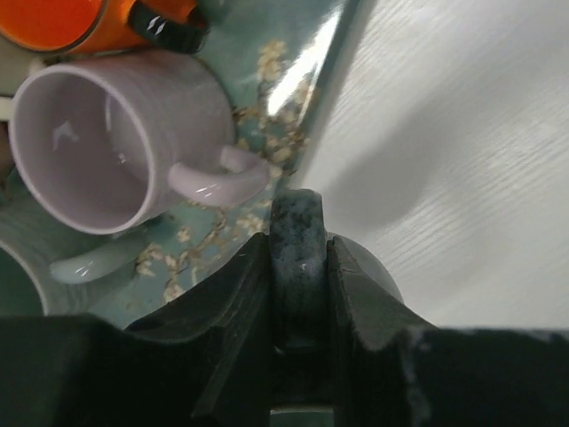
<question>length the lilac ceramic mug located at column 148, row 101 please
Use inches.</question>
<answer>4.8 in</answer>
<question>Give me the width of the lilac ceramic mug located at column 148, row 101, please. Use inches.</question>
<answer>3.3 in</answer>
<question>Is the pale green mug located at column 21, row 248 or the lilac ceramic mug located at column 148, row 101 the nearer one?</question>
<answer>The lilac ceramic mug</answer>
